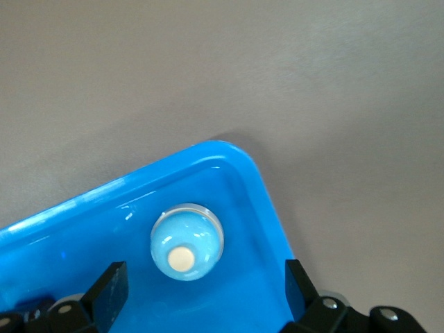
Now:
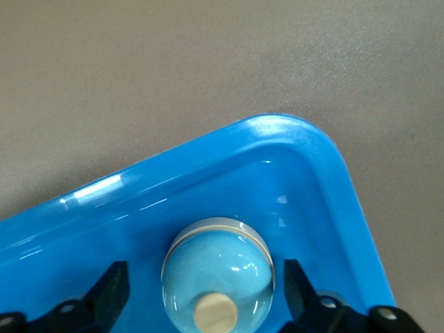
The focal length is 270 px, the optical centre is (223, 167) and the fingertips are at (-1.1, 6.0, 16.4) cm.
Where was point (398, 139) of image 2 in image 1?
[302, 155]
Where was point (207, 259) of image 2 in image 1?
[178, 228]
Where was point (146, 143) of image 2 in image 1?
[139, 155]
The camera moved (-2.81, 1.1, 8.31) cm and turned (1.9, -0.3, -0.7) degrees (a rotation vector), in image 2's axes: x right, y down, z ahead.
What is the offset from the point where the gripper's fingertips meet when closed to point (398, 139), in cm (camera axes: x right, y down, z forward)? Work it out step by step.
In image 1: (302, 155)
Lens distortion: small
Without the rotation = (302, 155) rotated by (-1.9, 0.3, 0.7) degrees = (304, 165)
Parallax in x = 304 − 398 = -94 px
Pixels from centre = 304 − 223 = 81 px
Depth = (focal length × move right − pixels from centre × move ahead) / parallax = (270 × (-2.81) − 81 × 8.31) / (-94) = (-758.7 − 673.11) / (-94) = -1431.81 / (-94) = 15.2 cm
Right of the camera ≈ 10.0 cm
Down from the camera ≈ -1.6 cm
Offset = (right, down, depth) − fingertips = (10.0, -1.6, 15.2) − (-1.1, 6.0, 16.4) = (11.1, -7.6, -1.2) cm
Between the fingers? no
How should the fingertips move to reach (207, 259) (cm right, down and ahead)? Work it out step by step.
In image 1: (178, 228)
Lens distortion: small
Without the rotation = (178, 228) rotated by (-1.9, 0.3, 0.7) degrees = (178, 237)
Parallax in x = 178 − 207 = -29 px
Pixels from centre = 178 − 223 = -45 px
Depth = (focal length × move right − pixels from centre × move ahead) / parallax = (270 × (-2.81) − (-45) × 8.31) / (-29) = (-758.7 − (-373.95)) / (-29) = -384.75 / (-29) = 13.3 cm
Right of the camera = (x − centre x) × depth / focal length = (207 − 223) × 13.3 / 270 = -0.8 cm
Down from the camera = (y − centre y) × depth / focal length = (259 − 167) × 13.3 / 270 = 4.5 cm
Offset = (right, down, depth) − fingertips = (-0.8, 4.5, 13.3) − (-1.1, 6.0, 16.4) = (0.3, -1.5, -3.1) cm
Between the fingers? maybe
